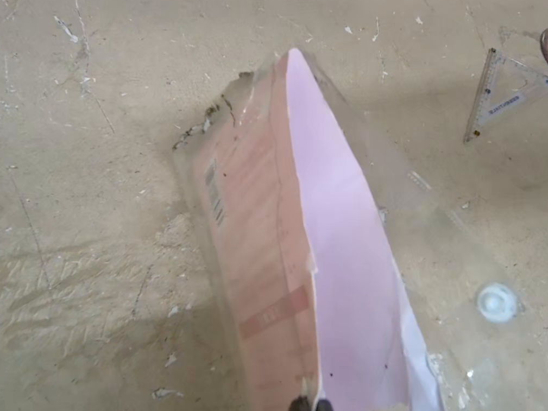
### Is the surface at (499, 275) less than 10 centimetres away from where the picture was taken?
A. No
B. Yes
A

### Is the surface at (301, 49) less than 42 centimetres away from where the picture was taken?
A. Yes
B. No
A

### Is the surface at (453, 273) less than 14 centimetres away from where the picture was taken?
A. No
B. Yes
A

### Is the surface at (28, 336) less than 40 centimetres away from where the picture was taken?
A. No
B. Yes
B

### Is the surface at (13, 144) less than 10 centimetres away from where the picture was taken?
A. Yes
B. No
B

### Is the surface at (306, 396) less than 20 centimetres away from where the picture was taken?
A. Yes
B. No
A

